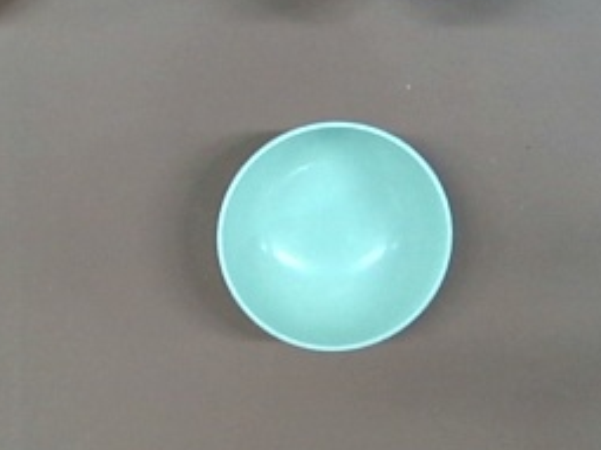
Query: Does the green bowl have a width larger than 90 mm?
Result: yes
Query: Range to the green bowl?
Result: approximately 573 mm
